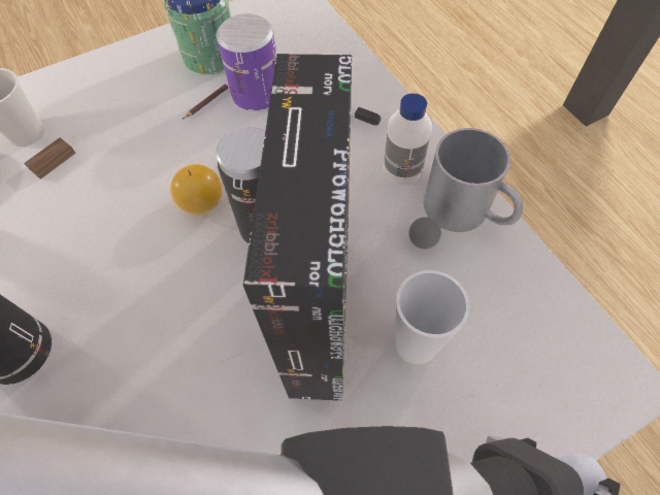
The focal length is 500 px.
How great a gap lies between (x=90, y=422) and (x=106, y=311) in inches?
4.81

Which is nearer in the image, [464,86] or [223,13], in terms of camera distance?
[223,13]

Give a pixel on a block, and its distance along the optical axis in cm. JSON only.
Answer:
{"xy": [50, 158], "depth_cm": 67.0}

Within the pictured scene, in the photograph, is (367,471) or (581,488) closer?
(367,471)

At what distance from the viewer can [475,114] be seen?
172.9cm

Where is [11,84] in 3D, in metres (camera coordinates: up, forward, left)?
(0.218, 0.670, 0.425)

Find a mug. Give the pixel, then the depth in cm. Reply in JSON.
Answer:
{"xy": [473, 166], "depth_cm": 62.3}

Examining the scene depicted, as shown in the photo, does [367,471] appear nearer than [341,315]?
Yes

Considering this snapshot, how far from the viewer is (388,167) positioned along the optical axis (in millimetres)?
643

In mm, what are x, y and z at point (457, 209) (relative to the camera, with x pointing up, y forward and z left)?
(43, 579, -147)

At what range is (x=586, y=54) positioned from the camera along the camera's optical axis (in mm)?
1866

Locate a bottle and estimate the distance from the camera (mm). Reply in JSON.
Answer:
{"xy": [407, 140], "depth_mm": 584}

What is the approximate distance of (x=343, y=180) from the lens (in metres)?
0.314

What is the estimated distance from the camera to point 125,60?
30.85 inches

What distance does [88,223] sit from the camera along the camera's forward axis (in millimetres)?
637

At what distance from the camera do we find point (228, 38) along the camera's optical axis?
63.8 centimetres

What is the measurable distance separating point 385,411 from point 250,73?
1.489 feet

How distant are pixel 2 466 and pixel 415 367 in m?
0.402

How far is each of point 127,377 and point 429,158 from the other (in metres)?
0.459

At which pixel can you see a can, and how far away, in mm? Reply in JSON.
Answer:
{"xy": [248, 59], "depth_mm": 641}

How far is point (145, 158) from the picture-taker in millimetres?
687
